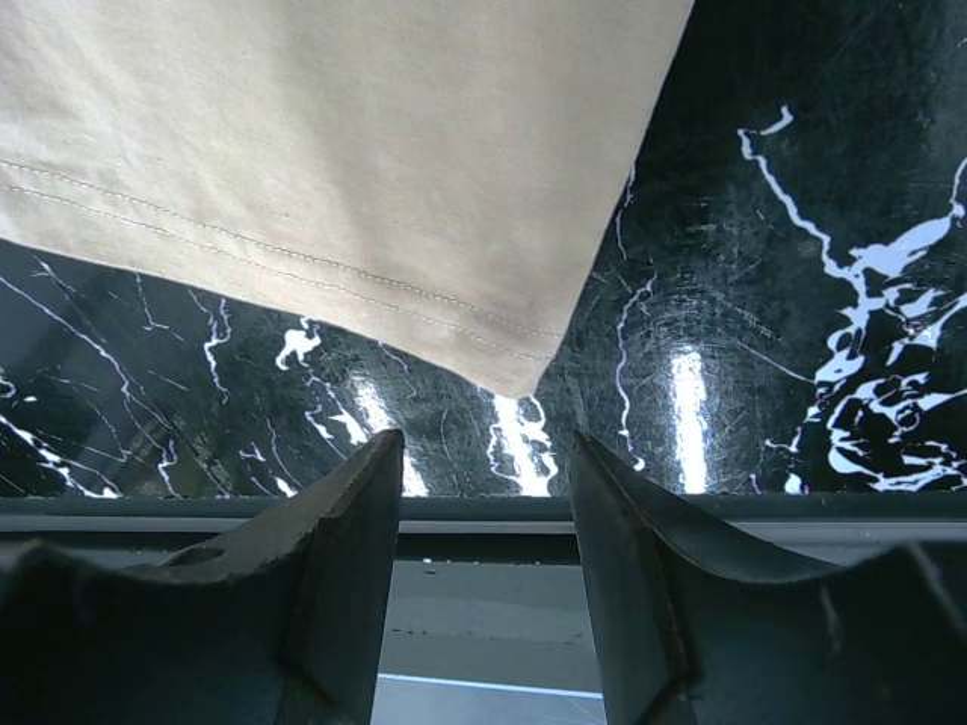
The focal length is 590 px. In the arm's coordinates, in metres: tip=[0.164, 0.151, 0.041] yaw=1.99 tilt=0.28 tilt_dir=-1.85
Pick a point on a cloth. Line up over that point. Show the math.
Cloth: at (398, 172)
Going straight down, the gripper lands at: (502, 380)
Offset right in the picture ≈ -0.027 m
Offset up in the picture ≈ 0.056 m
Picture right, in the arm's axes = (cos(yaw), sin(yaw)) = (cos(1.99), sin(1.99)) = (-0.407, 0.913)
Picture up, in the arm's axes = (-sin(yaw), cos(yaw)) = (-0.913, -0.407)
Move = offset right · picture right + offset up · picture up = -0.027 · (-0.407, 0.913) + 0.056 · (-0.913, -0.407) = (-0.040, -0.047) m
New position = tip + move = (0.164, 0.151) + (-0.040, -0.047) = (0.124, 0.104) m
Distance to move = √((-0.040)² + (-0.047)²) = 0.062 m
Already lined up (within 0.02 m)? 0.062 ≥ 0.02, so no
